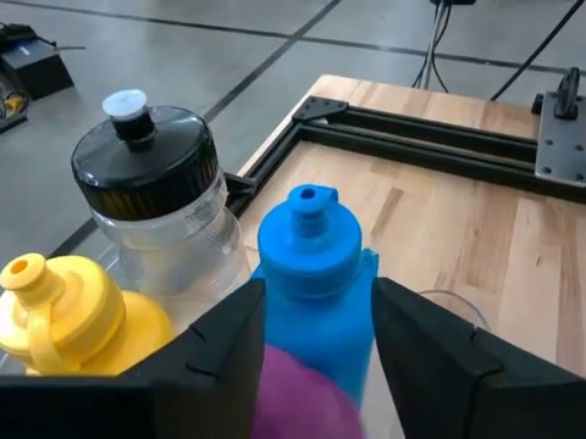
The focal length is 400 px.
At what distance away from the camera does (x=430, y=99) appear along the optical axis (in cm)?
58.1

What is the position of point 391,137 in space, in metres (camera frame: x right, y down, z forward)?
(0.124, -0.104, 0.502)

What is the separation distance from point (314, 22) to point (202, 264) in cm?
322.5

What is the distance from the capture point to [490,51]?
255.0cm

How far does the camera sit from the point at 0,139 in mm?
2234

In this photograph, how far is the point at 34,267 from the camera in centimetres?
14.6

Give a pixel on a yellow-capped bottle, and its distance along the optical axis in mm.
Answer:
(56, 317), 149 mm

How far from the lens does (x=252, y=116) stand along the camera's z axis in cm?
220.2

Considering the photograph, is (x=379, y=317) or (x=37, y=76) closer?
(x=379, y=317)

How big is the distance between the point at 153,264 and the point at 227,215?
1.88 inches

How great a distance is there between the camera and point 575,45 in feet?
8.276

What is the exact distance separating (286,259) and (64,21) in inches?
167.49

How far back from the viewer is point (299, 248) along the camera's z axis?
16.5 cm

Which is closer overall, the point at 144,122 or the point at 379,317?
the point at 379,317

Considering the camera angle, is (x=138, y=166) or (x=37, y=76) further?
(x=37, y=76)

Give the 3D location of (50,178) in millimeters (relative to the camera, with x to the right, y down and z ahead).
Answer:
(-1216, -205, 1948)

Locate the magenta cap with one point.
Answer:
(300, 390)

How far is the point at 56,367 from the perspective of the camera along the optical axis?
0.485 ft
